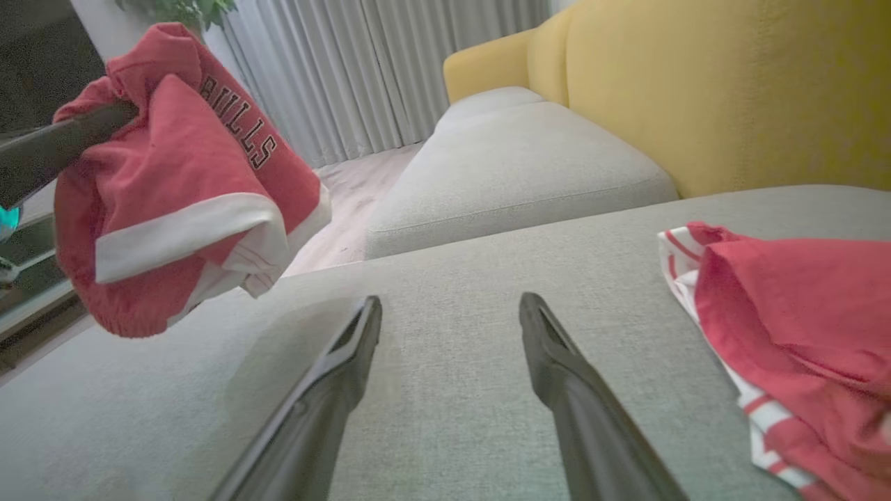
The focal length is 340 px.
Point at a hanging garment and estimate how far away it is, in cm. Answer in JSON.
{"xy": [188, 181], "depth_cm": 17.6}
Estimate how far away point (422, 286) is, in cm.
31.6
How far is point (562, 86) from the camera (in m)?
1.408
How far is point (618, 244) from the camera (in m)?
0.307
